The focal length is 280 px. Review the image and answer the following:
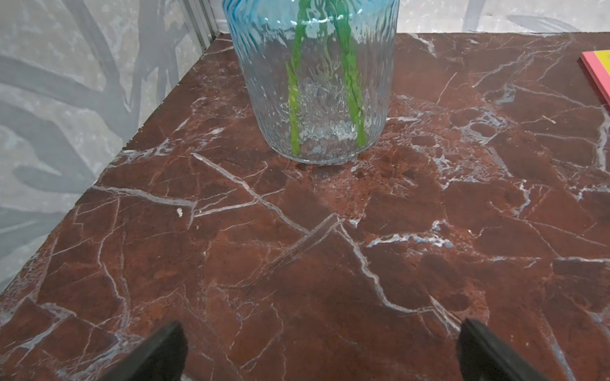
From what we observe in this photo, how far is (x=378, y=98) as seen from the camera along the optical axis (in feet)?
0.689

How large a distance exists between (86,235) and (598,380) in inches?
12.94

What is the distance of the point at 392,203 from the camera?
204 mm

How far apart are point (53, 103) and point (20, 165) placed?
0.060m

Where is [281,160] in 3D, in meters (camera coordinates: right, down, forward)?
(-0.020, -0.025, 0.245)

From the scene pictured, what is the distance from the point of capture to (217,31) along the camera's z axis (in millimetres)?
442

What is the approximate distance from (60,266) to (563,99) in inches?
17.31

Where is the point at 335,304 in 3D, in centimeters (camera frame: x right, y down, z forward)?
(1.9, 6.4, 16.9)

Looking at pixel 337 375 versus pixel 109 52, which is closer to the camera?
pixel 337 375

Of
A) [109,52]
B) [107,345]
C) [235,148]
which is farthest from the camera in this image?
[109,52]

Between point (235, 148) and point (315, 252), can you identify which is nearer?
point (315, 252)

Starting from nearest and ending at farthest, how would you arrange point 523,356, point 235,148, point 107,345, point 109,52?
point 523,356 → point 107,345 → point 235,148 → point 109,52

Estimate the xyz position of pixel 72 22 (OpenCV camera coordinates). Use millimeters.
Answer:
(-228, -155, 280)

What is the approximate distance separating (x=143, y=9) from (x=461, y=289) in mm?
439

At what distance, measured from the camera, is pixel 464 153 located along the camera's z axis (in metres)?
0.222

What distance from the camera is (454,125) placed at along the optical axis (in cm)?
24.1

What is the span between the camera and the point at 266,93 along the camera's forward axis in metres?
0.198

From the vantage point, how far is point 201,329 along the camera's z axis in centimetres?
17.2

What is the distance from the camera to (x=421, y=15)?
361 millimetres

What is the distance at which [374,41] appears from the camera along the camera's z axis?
170 millimetres

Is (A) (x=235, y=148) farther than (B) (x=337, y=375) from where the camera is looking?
Yes

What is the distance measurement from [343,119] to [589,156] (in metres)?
0.194

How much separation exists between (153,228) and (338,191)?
0.145 meters
